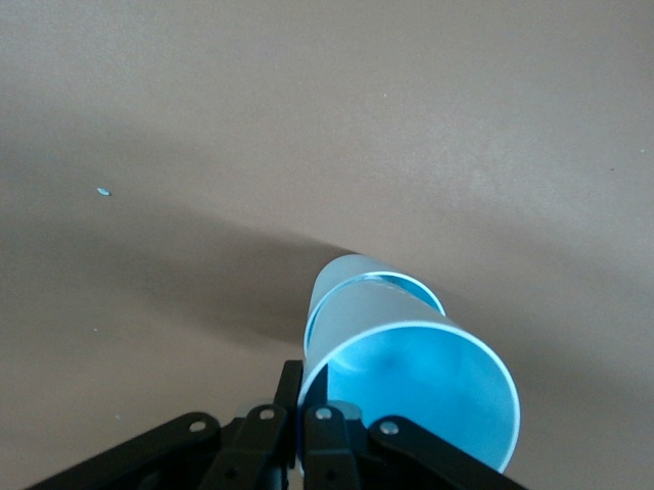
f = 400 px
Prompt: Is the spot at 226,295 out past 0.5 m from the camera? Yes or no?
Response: no

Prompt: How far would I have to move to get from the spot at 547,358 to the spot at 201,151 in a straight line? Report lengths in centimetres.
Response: 30.2 cm

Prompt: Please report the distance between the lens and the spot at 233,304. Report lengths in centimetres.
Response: 27.7 cm

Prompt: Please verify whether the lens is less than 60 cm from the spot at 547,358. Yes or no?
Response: yes

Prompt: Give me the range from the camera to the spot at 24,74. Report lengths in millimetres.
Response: 232 mm

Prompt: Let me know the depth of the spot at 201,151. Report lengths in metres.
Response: 0.252 m

